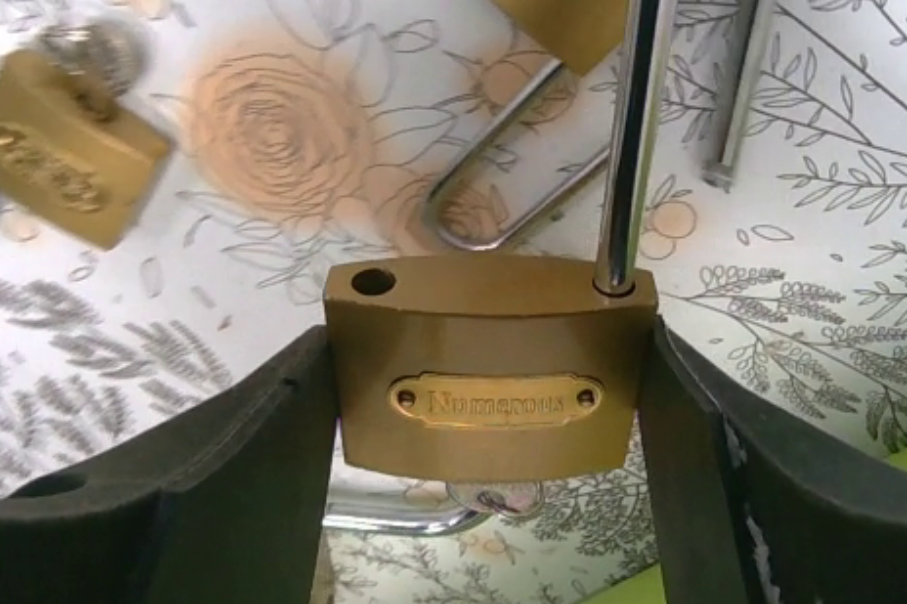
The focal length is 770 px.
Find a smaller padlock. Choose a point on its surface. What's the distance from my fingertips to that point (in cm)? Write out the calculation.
Where the fingertips would meet: at (491, 342), depth ≈ 14.9 cm
Smaller padlock: at (71, 155), depth ≈ 16.4 cm
Ahead = object depth − fingertip depth = 16.4 − 14.9 = 1.5 cm
Right of the fingertips ≈ -9.0 cm
Down from the fingertips ≈ -3.8 cm
Total distance = √(ahead² + right² + down²) = √(1.5² + (-9.0)² + (-3.8)²) = 9.9 cm
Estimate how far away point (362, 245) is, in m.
0.182
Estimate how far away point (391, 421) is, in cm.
14.2
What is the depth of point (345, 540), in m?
0.249
